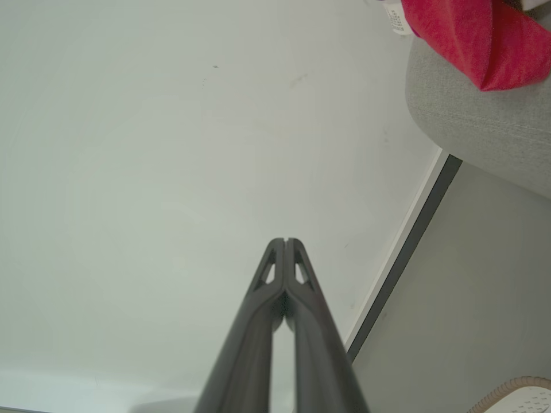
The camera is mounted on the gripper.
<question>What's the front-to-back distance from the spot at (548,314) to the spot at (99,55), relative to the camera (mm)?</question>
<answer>148 mm</answer>
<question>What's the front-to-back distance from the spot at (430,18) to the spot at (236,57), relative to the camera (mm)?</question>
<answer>371 mm</answer>
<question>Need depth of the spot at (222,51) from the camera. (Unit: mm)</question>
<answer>552 mm</answer>
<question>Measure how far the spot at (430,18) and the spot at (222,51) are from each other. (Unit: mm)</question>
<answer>450 mm</answer>
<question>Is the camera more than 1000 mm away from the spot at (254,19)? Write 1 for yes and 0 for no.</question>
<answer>0</answer>
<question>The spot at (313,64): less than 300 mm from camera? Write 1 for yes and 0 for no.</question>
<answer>0</answer>
